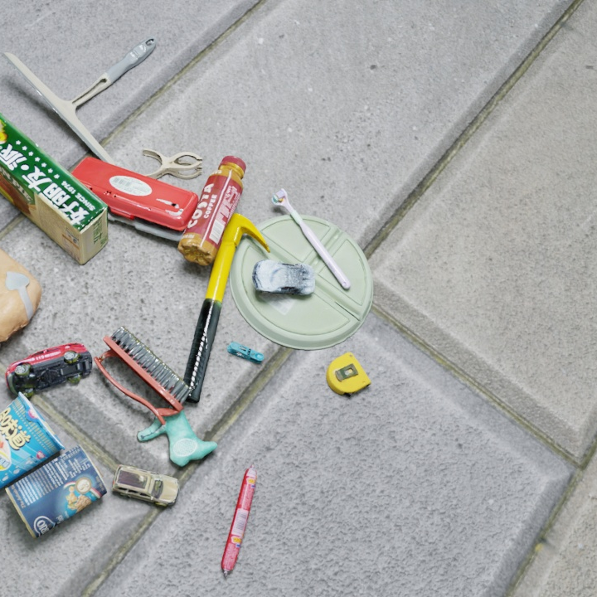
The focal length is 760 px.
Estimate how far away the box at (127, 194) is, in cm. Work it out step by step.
Edges: (71, 173), (192, 215)
Actual span ≈ 19.7 cm
Span in the image = √((192 − 71)² + (215 − 173)²) = 128 px
Distance from the camera = focal length × actual span ÷ span in the image = 760 × 19.7 ÷ 128 = 117.0 cm
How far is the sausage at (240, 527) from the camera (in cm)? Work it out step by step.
Edges: (254, 467), (225, 573)
Actual span ≈ 14.9 cm
Span in the image = √((254 − 225)² + (573 − 467)²) = 110 px
Distance from the camera = focal length × actual span ÷ span in the image = 760 × 14.9 ÷ 110 = 102.9 cm
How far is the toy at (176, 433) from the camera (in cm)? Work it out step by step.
Edges: (155, 420), (197, 460)
Actual span ≈ 8.1 cm
Span in the image = √((197 − 155)² + (460 − 420)²) = 58 px
Distance from the camera = focal length × actual span ÷ span in the image = 760 × 8.1 ÷ 58 = 106.1 cm
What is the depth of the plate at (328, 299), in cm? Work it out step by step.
Edges: (228, 281), (372, 281)
Actual span ≈ 22.3 cm
Span in the image = 372 − 228 = 144 px
Distance from the camera = focal length × actual span ÷ span in the image = 760 × 22.3 ÷ 144 = 117.7 cm
